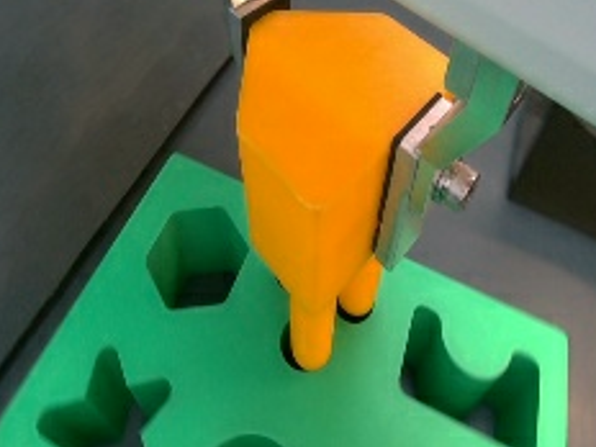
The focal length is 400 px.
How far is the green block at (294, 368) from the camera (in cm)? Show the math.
Physical size ≈ 24.8 cm
Endpoints: (34, 368), (566, 368)
Size in the image = 566 - 34 = 532 px
Depth = focal length × physical size / size in the image = 400 × 24.8 / 532 = 18.6 cm
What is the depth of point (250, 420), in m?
0.175
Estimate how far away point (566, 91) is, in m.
0.064
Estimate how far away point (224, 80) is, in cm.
35.3
